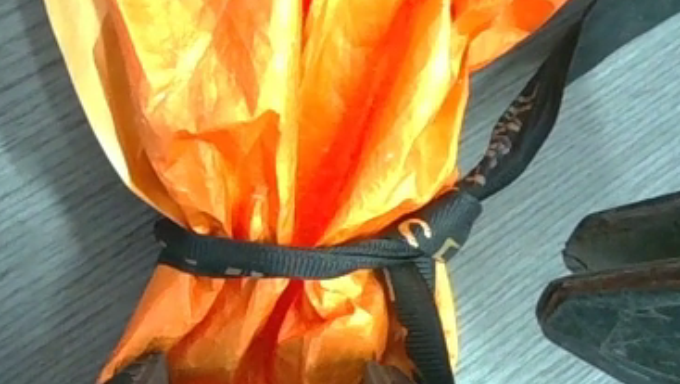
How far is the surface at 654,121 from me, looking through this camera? ~24.0 centimetres
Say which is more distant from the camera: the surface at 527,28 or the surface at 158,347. the surface at 527,28
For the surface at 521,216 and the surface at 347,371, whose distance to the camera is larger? the surface at 521,216
